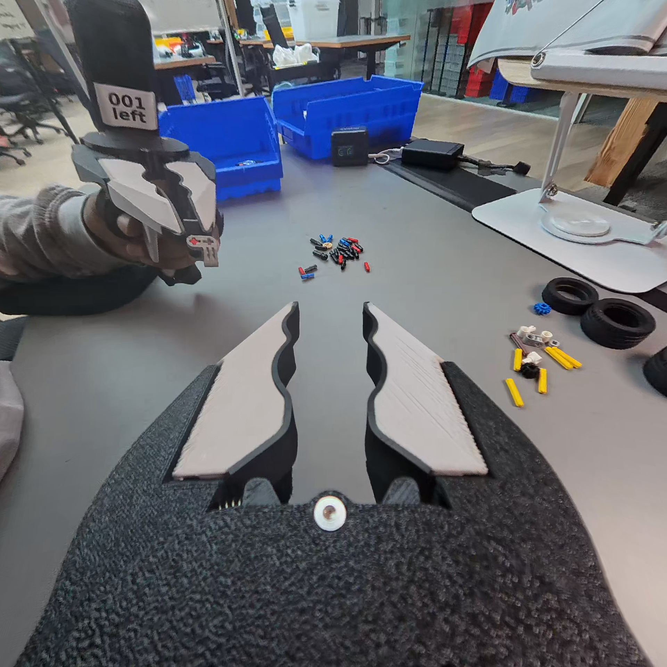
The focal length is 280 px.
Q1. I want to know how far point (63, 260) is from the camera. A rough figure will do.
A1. It's about 30 cm away.

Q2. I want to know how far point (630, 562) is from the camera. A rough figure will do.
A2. It's about 15 cm away.

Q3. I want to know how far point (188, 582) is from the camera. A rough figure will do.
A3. It's about 4 cm away.

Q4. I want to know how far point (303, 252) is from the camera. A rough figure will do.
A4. It's about 37 cm away.

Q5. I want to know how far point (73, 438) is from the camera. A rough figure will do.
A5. It's about 22 cm away.

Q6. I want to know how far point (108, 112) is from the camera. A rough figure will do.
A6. It's about 22 cm away.

